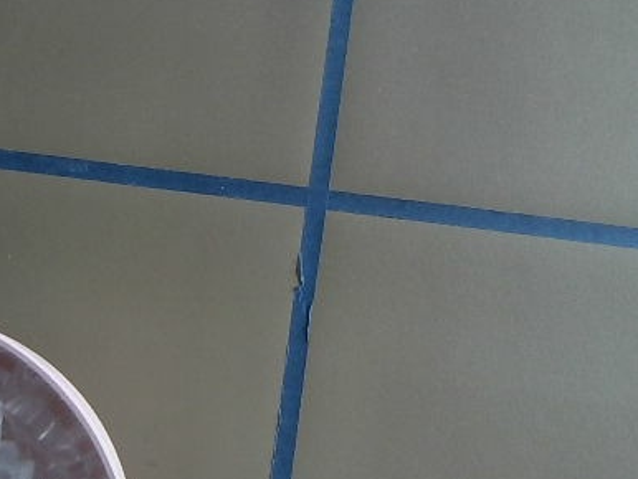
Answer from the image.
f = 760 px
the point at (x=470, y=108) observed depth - 0.39 metres.
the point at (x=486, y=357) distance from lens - 0.38 metres.
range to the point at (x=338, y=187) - 0.38 metres.
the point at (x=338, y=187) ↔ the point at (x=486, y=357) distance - 0.11 metres.
